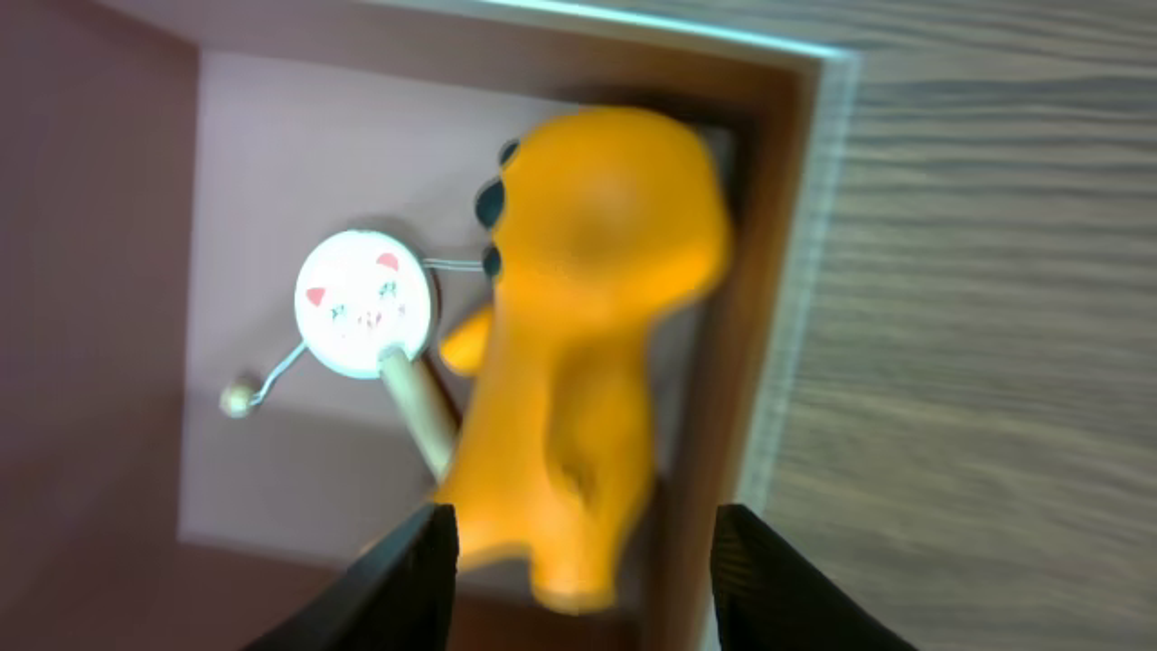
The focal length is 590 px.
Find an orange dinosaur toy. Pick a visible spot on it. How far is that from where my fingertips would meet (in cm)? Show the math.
Where the fingertips would meet: pixel (572, 538), depth ≈ 9.5 cm
Orange dinosaur toy: pixel (601, 207), depth ≈ 14.7 cm
Ahead = object depth - fingertip depth = 14.7 - 9.5 = 5.2 cm
Right of the fingertips ≈ 0.7 cm
Down from the fingertips ≈ -6.4 cm
Straight-line distance = √(ahead² + right² + down²) = √(5.2² + 0.7² + (-6.4)²) = 8.3 cm
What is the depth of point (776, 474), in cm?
22.0
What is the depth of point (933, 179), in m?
0.200
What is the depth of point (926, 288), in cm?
20.6
